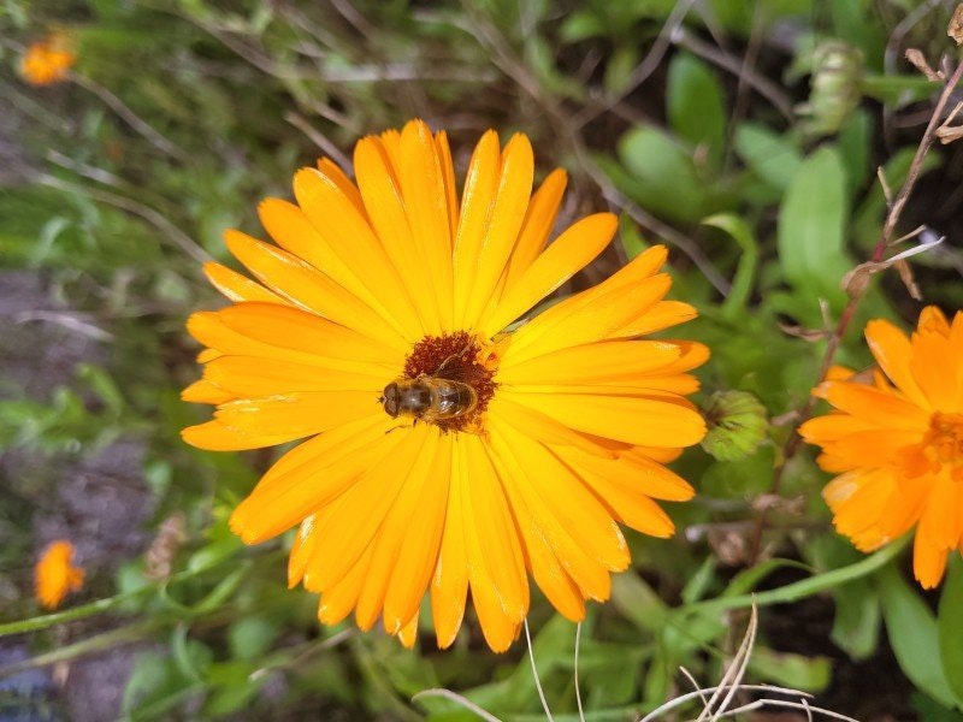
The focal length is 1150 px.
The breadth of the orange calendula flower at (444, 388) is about 0.06 metres.
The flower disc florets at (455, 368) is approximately 0.01 metres in width.
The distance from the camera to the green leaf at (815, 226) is 0.18 metres.
